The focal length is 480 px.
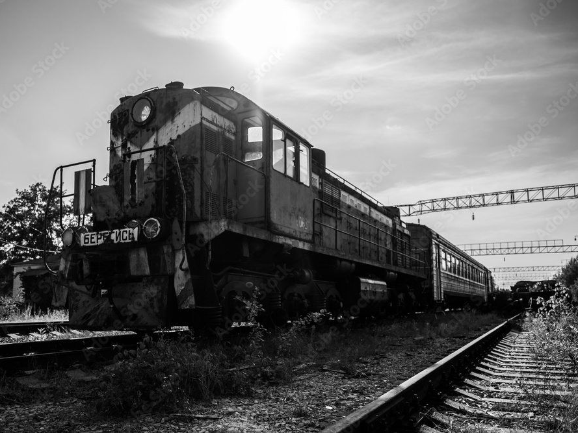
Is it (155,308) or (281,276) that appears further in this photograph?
(281,276)

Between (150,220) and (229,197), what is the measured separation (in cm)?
148

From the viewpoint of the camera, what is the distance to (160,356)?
14.4ft

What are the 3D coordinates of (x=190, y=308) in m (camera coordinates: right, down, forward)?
(-1.18, 1.10, 5.71)

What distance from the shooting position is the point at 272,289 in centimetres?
772

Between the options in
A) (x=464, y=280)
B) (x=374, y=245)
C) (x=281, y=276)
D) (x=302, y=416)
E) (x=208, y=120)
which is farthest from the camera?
(x=464, y=280)

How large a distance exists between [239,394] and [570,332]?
8116mm

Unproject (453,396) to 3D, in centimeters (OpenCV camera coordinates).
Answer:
(151, 166, 441)

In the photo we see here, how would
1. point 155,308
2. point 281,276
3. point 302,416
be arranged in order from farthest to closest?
point 281,276
point 155,308
point 302,416

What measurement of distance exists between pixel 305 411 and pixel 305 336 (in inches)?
162

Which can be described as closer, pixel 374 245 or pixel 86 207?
pixel 86 207

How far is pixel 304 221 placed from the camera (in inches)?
339

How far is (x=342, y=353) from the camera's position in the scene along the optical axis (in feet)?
22.9

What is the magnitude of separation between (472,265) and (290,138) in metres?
23.8

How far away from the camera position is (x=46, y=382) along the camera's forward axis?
4.67 m

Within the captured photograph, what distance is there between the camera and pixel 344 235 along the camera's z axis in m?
11.3

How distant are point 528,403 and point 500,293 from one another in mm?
25463

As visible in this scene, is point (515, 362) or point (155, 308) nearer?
point (155, 308)

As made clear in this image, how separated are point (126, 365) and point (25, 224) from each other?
4379 cm

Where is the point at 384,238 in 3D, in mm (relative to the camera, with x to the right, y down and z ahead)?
(2935, 677, 14706)

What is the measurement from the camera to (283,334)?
23.2ft

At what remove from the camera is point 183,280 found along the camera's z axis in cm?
577

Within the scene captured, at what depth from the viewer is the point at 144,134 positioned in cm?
711
